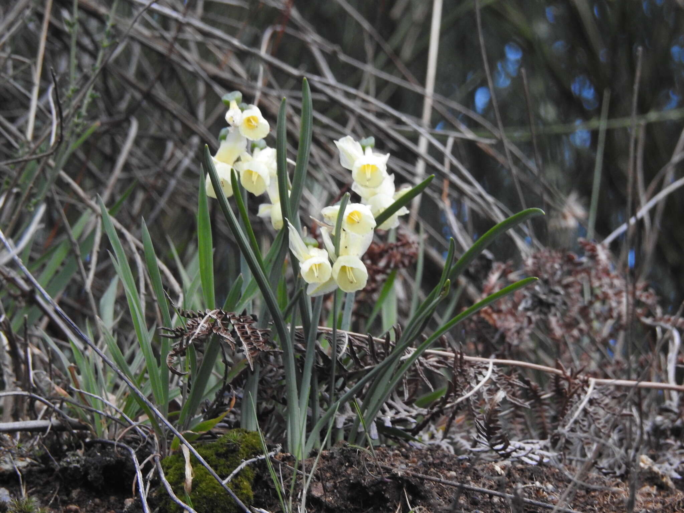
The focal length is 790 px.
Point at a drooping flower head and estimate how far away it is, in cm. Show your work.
Pixel: (348, 259)
Endpoints: (343, 230), (354, 291)
Apparent span = √((354 - 343)² + (291 - 230)²) = 62 px
Real span ≈ 3.2 cm
Depth = focal length · real span / apparent span = 790 · 3.2 / 62 = 40.8 cm
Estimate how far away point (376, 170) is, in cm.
43.2
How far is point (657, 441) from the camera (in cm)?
55.5
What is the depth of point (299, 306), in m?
0.433
